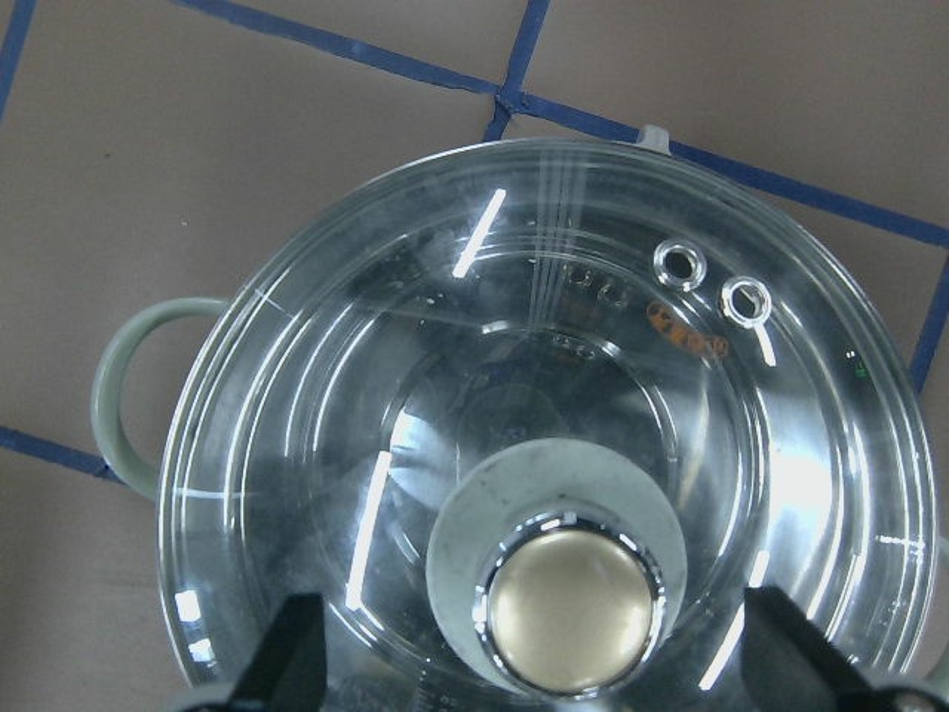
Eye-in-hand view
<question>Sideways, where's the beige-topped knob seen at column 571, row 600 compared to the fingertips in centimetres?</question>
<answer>1 cm to the right</answer>
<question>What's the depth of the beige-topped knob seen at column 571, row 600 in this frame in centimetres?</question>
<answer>16 cm</answer>
